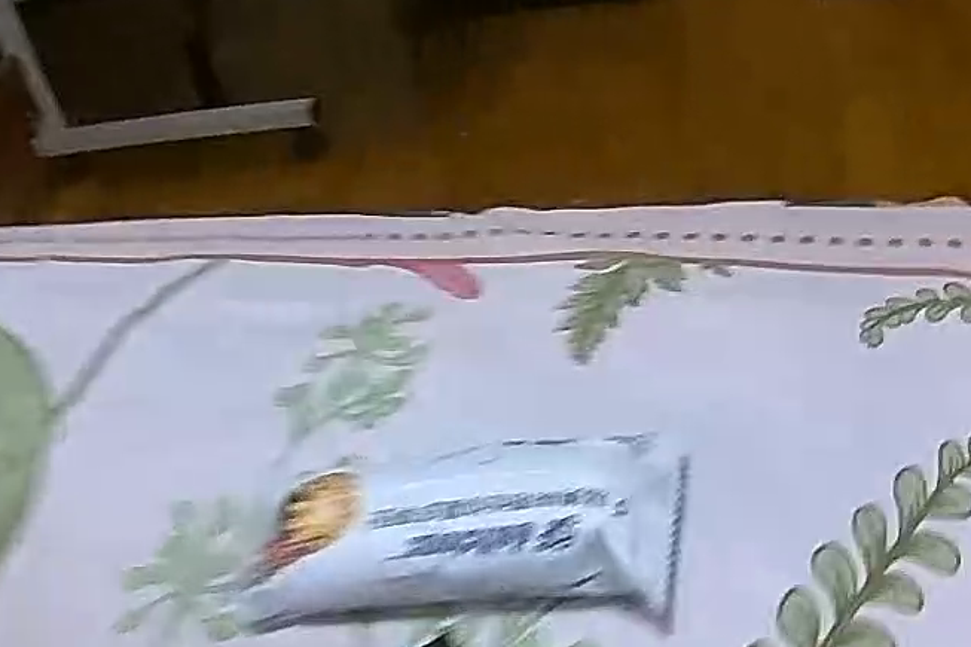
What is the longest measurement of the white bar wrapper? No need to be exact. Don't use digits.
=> ninety-four millimetres
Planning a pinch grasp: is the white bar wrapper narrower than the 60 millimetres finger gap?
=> yes
